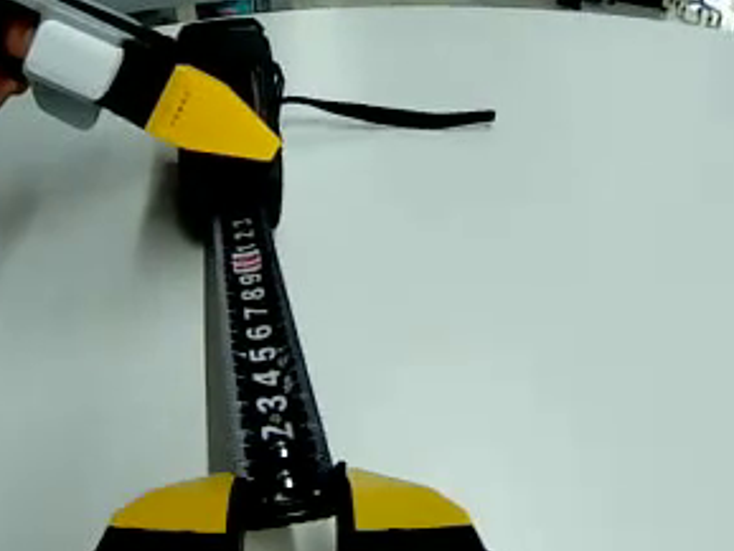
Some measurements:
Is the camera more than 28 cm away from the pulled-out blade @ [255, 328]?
no
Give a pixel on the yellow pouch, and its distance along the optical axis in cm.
not visible
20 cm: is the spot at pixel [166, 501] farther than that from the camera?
no
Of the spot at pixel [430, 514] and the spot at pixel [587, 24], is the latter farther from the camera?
yes
